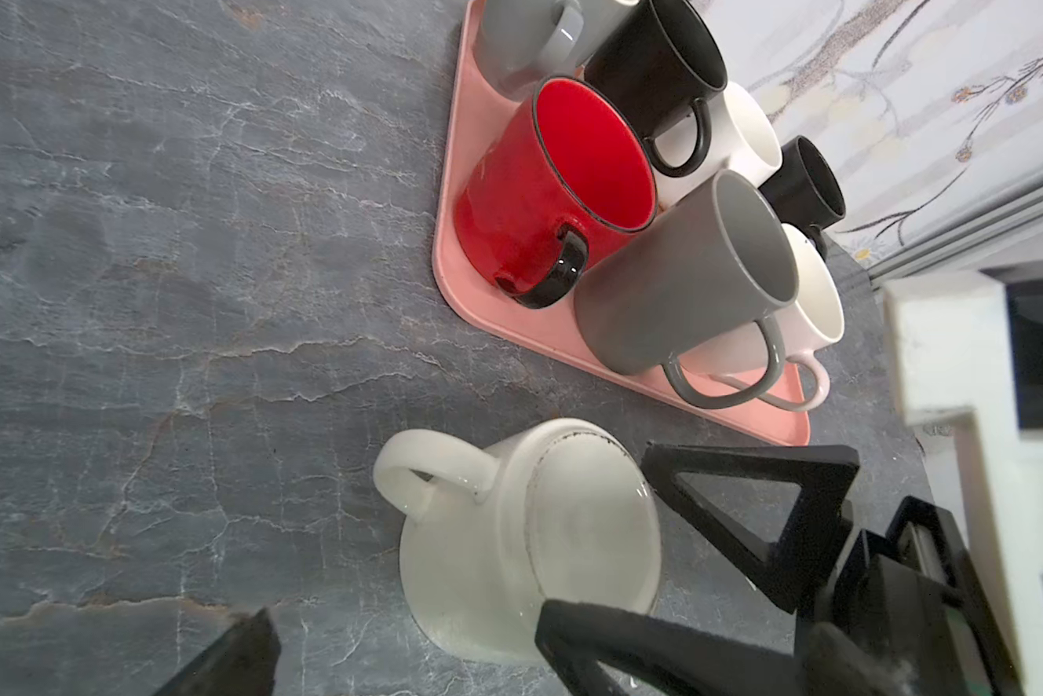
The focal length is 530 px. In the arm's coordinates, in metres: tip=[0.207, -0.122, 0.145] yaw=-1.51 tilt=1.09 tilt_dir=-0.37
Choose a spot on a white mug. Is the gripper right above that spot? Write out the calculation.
White mug: pixel (524, 540)
Spot straight below the gripper: (290, 643)
Offset right in the image ≈ 0.045 m
Offset up in the image ≈ 0.028 m
Image right, in the arm's axes = (cos(yaw), sin(yaw)) = (cos(-1.51), sin(-1.51)) = (0.061, -0.998)
Image up, in the arm's axes = (-sin(yaw), cos(yaw)) = (0.998, 0.061)
Move = offset right · image right + offset up · image up = 0.045 · (0.061, -0.998) + 0.028 · (0.998, 0.061) = (0.031, -0.043) m
Target = tip + move = (0.207, -0.122) + (0.031, -0.043) = (0.238, -0.165) m
Length of the move = √(0.031² + (-0.043)²) = 0.053 m
Lined up (within 0.02 m)? 0.053 ≥ 0.02, so no
